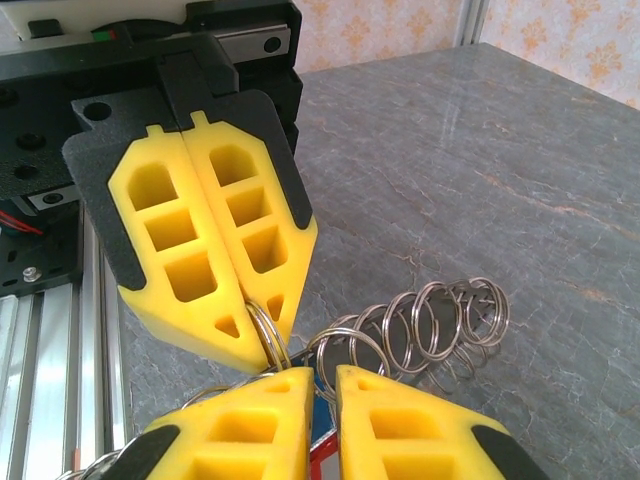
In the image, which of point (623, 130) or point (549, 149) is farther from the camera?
point (623, 130)

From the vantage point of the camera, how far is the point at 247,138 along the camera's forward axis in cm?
10.5

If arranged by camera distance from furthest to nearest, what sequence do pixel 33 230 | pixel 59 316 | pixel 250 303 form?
1. pixel 33 230
2. pixel 59 316
3. pixel 250 303

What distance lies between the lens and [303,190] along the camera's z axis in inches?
4.30

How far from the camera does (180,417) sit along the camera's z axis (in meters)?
0.067

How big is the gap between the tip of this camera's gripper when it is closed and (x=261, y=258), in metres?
0.039

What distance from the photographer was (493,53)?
733 millimetres

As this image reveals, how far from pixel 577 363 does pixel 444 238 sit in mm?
146

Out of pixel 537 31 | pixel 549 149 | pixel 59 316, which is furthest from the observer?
pixel 537 31

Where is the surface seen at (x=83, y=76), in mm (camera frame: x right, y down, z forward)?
(-61, -41, 98)

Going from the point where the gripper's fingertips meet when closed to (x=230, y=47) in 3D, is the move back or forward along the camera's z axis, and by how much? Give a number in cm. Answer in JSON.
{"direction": "forward", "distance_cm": 3.3}

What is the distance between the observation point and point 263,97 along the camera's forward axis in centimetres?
11.0

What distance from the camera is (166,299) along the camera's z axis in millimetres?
91

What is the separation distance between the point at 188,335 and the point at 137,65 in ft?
0.235

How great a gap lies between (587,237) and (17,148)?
16.82 inches

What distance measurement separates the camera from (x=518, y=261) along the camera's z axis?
34.8cm

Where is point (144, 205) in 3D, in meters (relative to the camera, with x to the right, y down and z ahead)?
(-0.046, -0.008, 0.099)

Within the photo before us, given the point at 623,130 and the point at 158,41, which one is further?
the point at 623,130

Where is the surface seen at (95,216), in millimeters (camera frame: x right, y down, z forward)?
(-53, -5, 89)

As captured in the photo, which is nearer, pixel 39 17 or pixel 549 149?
pixel 39 17

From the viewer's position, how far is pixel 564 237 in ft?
1.214

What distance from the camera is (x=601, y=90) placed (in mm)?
612

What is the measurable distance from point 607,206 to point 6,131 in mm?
484

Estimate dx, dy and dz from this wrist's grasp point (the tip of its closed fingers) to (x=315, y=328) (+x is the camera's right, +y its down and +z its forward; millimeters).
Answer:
(-7, 35, 208)

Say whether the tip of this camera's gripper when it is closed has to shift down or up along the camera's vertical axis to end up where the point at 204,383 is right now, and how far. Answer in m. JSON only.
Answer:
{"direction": "down", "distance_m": 0.067}

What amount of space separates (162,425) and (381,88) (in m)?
0.629
